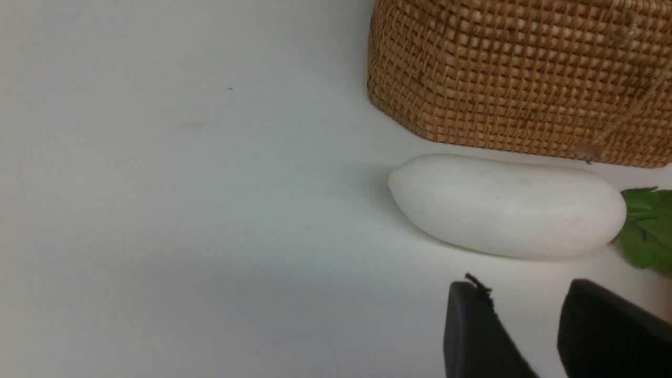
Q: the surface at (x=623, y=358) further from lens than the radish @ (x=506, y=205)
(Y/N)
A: N
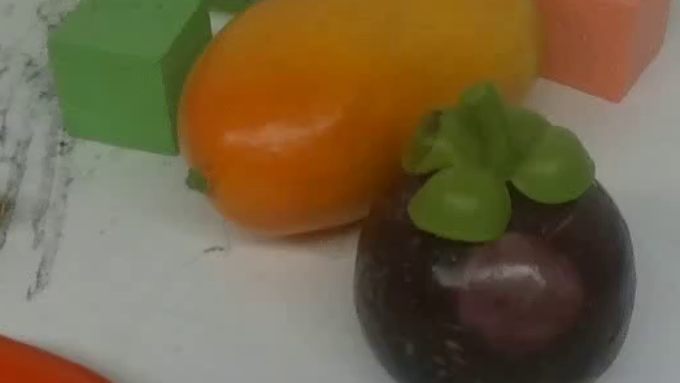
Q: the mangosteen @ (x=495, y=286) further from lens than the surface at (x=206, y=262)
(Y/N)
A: N
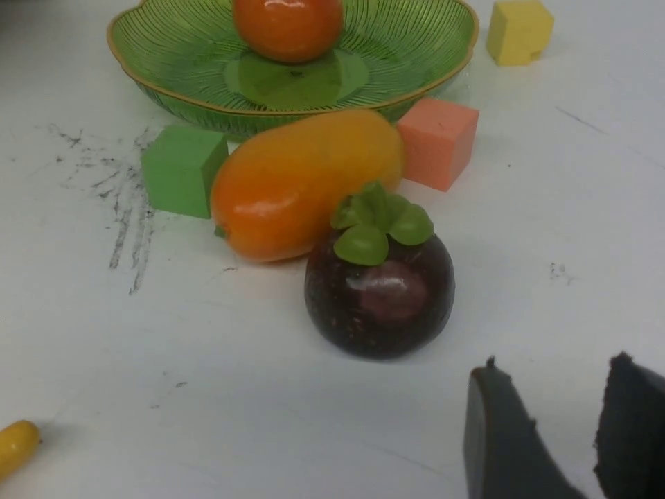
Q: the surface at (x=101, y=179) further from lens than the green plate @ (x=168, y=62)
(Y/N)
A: N
